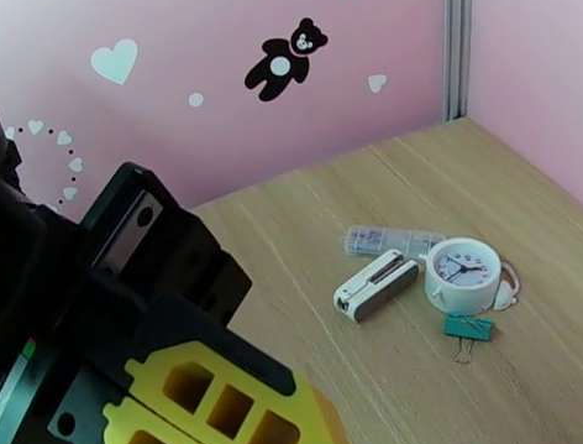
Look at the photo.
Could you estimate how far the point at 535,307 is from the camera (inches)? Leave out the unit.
21.6

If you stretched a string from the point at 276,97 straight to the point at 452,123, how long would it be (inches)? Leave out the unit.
12.5

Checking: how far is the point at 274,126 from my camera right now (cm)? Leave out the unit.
85.4

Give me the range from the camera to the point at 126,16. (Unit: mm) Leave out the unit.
667

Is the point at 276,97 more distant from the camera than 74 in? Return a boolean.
False

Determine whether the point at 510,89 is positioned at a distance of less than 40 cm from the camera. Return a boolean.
False

